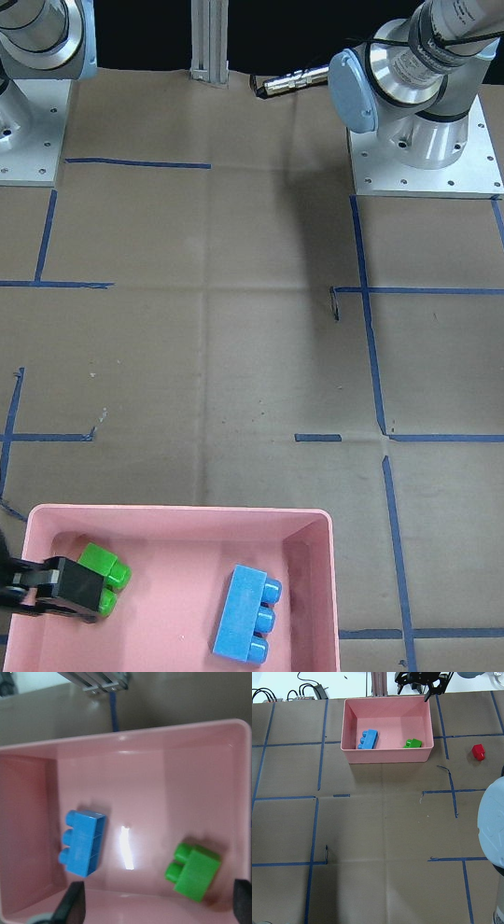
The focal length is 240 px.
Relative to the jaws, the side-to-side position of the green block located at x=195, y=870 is 6.0 centimeters right.
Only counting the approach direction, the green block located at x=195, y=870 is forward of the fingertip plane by 15.5 centimeters.
